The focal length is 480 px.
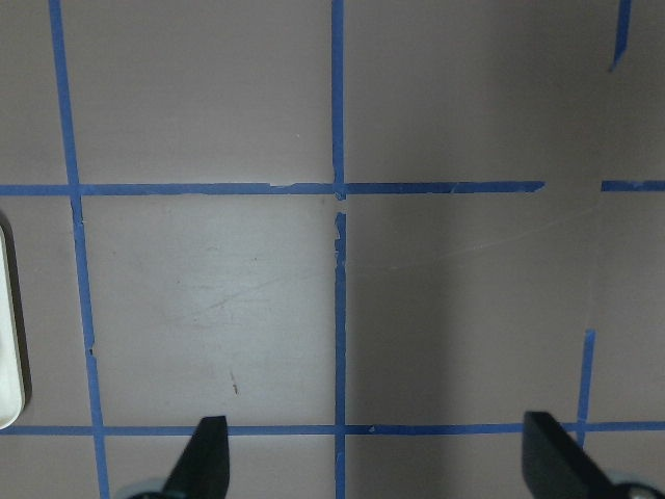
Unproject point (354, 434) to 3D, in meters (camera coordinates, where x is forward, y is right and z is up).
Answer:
(0.482, 0.019, -0.182)

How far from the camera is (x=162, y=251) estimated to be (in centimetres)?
44.5

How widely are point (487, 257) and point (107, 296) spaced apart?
1.174ft

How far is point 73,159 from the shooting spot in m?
0.43

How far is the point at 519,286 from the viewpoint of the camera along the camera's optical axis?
45.3cm

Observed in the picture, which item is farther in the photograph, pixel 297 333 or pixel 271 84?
pixel 297 333

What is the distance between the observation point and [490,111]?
423 mm

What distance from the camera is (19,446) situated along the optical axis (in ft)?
1.58

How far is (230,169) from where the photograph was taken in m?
0.43

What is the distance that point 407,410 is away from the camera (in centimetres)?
47.7

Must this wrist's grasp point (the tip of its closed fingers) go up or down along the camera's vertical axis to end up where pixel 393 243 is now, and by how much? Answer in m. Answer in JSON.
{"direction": "up", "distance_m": 0.065}

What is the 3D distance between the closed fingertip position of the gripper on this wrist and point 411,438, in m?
0.35

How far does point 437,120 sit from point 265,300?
22.7 cm

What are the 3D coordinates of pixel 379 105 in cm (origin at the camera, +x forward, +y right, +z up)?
(42.1, 3.9, 12.8)

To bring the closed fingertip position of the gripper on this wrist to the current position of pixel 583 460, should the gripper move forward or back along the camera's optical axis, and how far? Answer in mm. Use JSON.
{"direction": "back", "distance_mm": 44}

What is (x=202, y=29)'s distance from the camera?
1.341 feet

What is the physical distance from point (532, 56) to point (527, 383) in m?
0.30

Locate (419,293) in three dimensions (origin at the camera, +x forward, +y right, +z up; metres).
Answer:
(0.454, 0.079, -0.040)

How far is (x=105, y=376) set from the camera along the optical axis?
46.9 cm

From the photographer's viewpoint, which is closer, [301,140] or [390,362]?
[301,140]

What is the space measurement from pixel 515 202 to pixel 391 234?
0.12m

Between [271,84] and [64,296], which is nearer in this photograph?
[271,84]

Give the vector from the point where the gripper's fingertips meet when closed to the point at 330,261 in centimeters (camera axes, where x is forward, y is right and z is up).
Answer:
(28.8, -1.7, 4.8)

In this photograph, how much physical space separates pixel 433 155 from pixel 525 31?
0.13 m

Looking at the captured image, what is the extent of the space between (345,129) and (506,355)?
26.4cm
